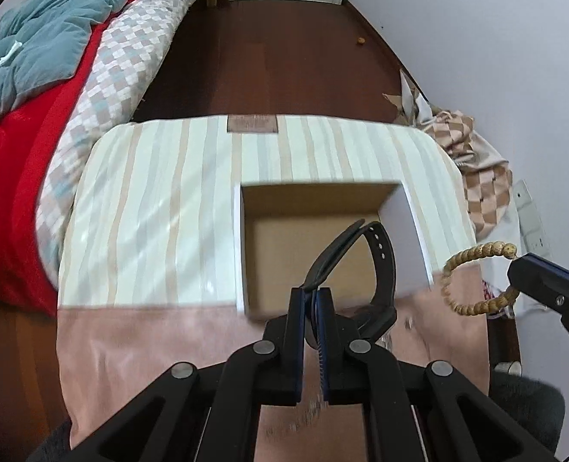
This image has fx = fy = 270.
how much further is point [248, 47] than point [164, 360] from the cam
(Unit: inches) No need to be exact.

About 37 inches.

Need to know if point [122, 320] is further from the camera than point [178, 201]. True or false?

false

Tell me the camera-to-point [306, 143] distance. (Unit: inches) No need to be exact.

Its depth is about 14 inches.

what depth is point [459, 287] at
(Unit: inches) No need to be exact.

12 inches or so.

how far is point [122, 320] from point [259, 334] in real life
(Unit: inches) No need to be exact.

Estimated: 6 inches.

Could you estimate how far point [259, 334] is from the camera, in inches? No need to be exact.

The camera is 10 inches from point [259, 334].

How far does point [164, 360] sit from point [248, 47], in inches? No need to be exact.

Just about 58 inches.

